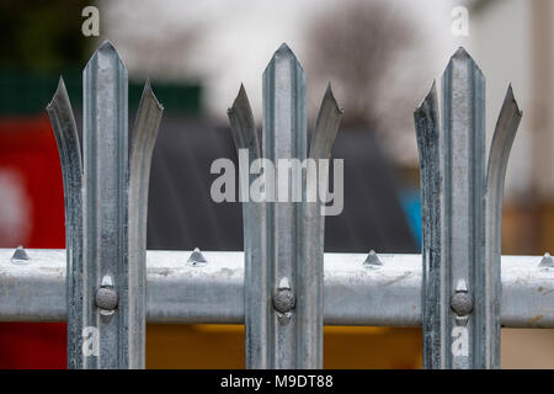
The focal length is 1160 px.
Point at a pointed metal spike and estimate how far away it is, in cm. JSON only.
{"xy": [108, 209], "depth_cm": 99.7}
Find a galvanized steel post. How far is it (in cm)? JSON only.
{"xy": [282, 207], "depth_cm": 99.8}
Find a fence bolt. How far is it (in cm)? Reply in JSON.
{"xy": [285, 301], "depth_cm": 99.7}
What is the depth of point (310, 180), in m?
0.995
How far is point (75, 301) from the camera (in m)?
1.001
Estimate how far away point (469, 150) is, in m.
0.997
